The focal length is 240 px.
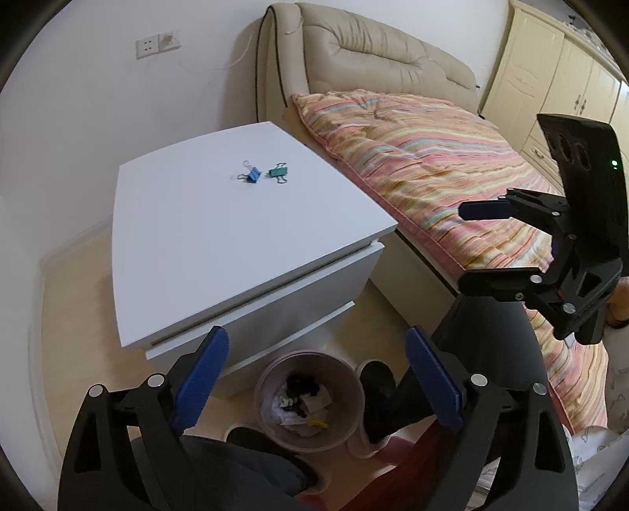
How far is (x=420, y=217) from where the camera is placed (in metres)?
0.475

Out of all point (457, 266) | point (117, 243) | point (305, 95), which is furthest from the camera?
point (305, 95)

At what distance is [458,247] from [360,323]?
1.322ft

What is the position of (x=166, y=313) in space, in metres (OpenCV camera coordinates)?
(-0.140, 0.044, 0.189)

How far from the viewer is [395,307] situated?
683mm

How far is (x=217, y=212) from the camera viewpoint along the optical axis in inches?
10.84

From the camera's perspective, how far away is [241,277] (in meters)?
0.226

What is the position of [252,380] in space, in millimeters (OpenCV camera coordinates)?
(-152, 266, 506)

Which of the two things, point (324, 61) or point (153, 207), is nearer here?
point (153, 207)

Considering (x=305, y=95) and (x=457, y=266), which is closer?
(x=457, y=266)

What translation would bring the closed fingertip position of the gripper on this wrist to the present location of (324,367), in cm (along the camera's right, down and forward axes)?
(1.6, 18.7, 37.0)

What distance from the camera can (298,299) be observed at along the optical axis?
302 millimetres

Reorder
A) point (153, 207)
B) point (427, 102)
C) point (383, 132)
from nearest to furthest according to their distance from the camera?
point (153, 207) → point (383, 132) → point (427, 102)

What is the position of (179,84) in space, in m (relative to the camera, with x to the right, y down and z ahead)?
(-0.524, -0.693, 0.609)

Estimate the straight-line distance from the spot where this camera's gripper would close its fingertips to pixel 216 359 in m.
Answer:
0.057

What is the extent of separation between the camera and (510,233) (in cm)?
47.3

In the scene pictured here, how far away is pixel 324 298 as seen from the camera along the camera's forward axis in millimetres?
355

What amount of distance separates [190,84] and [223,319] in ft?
3.082

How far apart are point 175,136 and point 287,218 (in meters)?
0.880

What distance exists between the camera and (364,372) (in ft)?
2.010

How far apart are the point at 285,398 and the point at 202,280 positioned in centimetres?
44.6

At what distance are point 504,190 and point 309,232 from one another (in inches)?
31.86

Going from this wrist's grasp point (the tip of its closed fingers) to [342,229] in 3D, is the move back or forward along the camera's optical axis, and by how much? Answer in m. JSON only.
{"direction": "forward", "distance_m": 0.151}

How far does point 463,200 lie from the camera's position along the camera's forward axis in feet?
1.614

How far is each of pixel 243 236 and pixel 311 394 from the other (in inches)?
17.83

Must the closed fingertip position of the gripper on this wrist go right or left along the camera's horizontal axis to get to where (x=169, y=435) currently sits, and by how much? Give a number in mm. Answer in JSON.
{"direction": "left", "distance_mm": 41}

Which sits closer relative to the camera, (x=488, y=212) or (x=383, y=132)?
(x=488, y=212)
